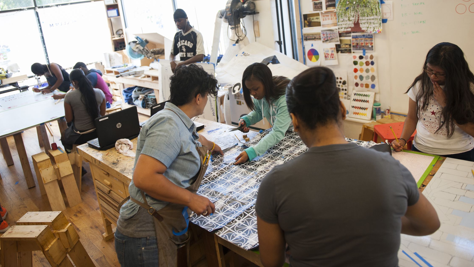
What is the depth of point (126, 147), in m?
2.41
